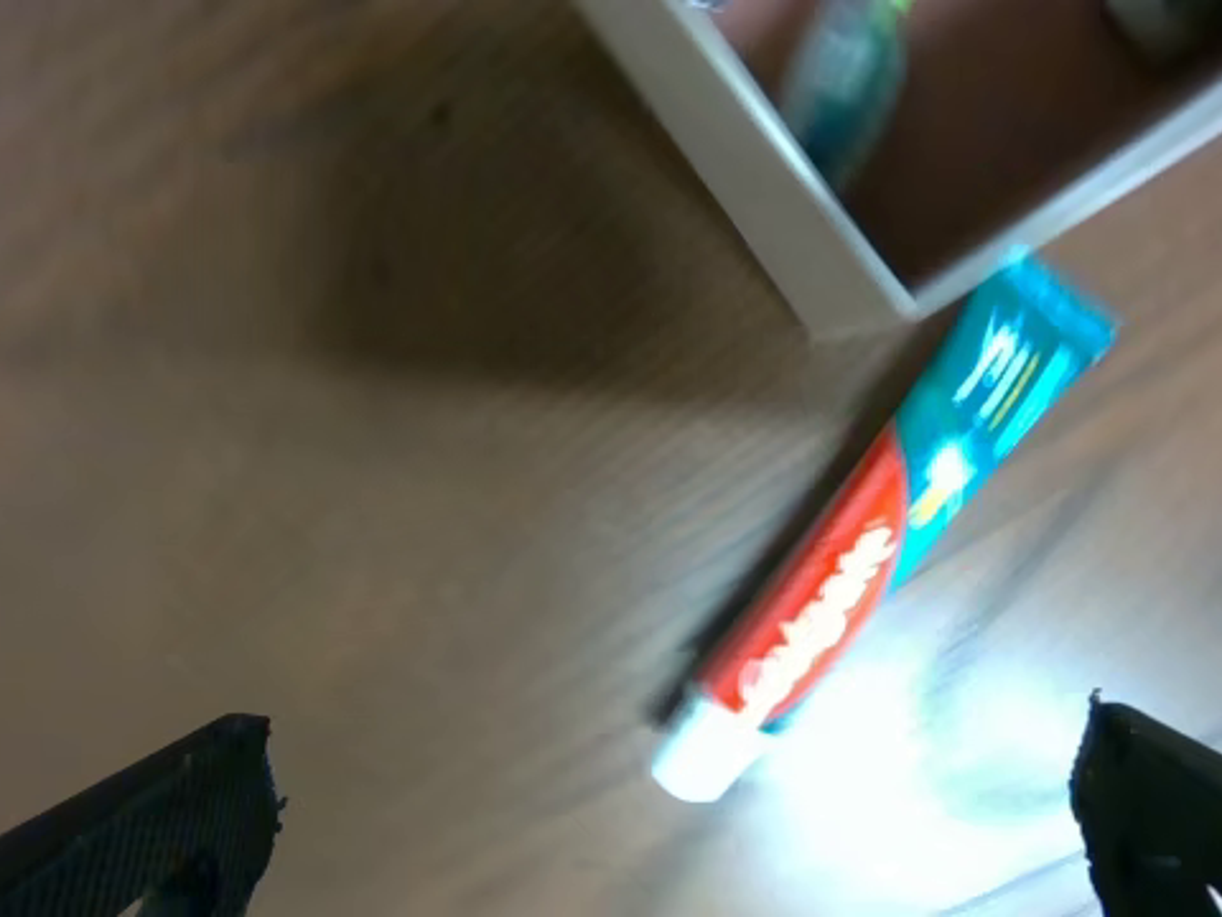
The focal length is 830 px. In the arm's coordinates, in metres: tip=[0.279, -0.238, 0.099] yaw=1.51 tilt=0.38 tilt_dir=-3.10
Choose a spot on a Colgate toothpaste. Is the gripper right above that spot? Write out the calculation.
Colgate toothpaste: pixel (1034, 332)
Spot straight below the gripper: (672, 564)
Offset right in the picture ~ 0.080 m
Offset up in the picture ~ 0.056 m
Picture right, in the arm's axes = (cos(yaw), sin(yaw)) = (cos(1.51), sin(1.51)) = (0.061, 0.998)
Picture up, in the arm's axes = (-sin(yaw), cos(yaw)) = (-0.998, 0.061)
Move = offset right * picture right + offset up * picture up = 0.080 * (0.061, 0.998) + 0.056 * (-0.998, 0.061) = (-0.051, 0.083) m
New position = tip + move = (0.279, -0.238) + (-0.051, 0.083) = (0.228, -0.155) m
Length of the move = sqrt((-0.051)**2 + 0.083**2) = 0.097 m
Lined up (within 0.02 m)? 0.097 >= 0.02, so no
